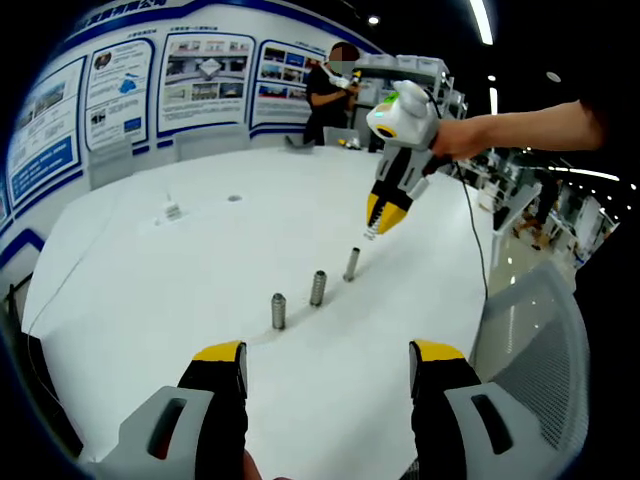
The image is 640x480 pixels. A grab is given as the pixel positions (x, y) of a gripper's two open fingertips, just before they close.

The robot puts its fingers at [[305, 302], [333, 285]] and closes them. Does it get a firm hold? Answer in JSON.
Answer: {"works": true}

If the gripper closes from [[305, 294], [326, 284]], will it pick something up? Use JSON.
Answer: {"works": true}

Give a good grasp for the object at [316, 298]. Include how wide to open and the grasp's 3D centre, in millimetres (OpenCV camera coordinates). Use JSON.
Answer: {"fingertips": [[299, 283], [336, 299]], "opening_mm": 52, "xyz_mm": [-9, 60, 265]}

